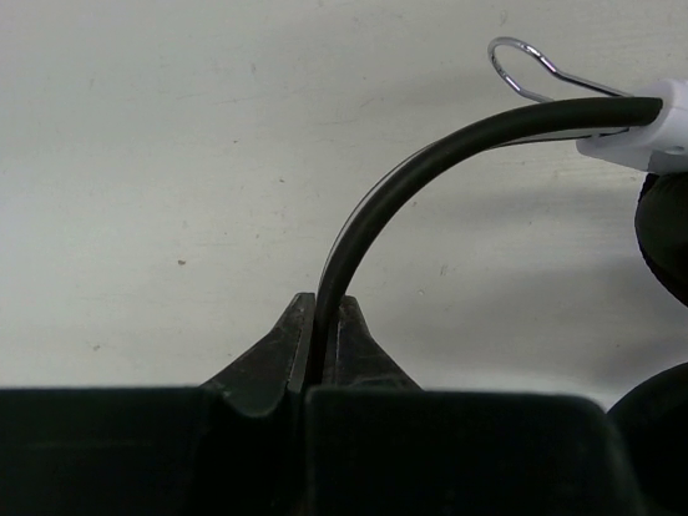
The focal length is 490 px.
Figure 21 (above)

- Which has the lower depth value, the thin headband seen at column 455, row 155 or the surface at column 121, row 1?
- the thin headband seen at column 455, row 155
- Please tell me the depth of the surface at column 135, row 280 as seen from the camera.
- 39.6 cm
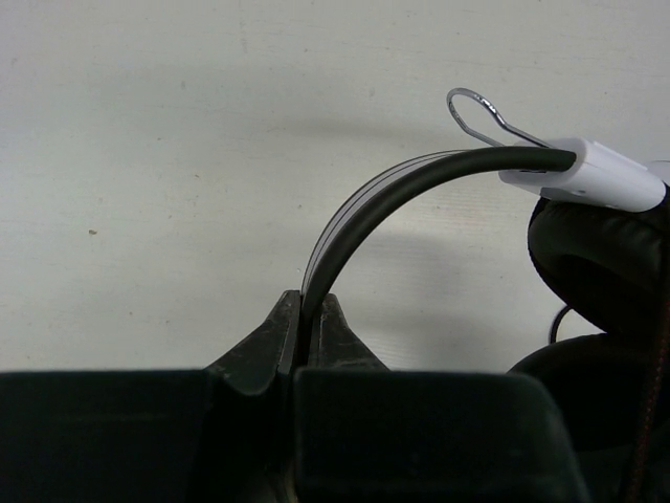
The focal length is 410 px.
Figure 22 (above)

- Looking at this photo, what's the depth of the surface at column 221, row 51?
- 36.3 cm
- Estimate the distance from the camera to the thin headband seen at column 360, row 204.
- 12.6 cm
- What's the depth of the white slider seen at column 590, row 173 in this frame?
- 12.8 cm
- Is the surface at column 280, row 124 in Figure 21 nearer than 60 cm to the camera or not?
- yes
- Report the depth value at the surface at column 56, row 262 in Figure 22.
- 36.5 cm
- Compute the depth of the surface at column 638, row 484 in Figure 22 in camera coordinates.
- 14.1 cm
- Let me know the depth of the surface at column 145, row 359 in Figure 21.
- 39.9 cm
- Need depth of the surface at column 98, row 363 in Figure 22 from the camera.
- 36.5 cm
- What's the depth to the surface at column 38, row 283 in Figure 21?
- 43.9 cm
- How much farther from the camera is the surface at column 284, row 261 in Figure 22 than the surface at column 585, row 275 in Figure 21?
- 8.8 cm
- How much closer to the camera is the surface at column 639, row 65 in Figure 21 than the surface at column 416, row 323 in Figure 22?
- 10.5 cm
